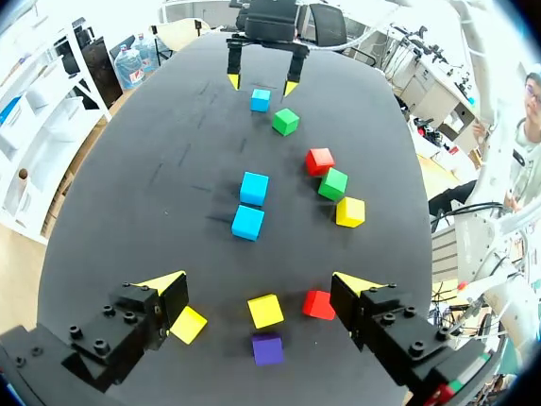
[request] Please work out how wide the blue cube at pixel (247, 217) is. In millimetres, please.
[reply] Approximately 30 millimeters.
[request] Can you tell how far the blue cube at pixel (247, 217) is from the camera? In millimetres, please.
[reply] Approximately 226 millimeters.
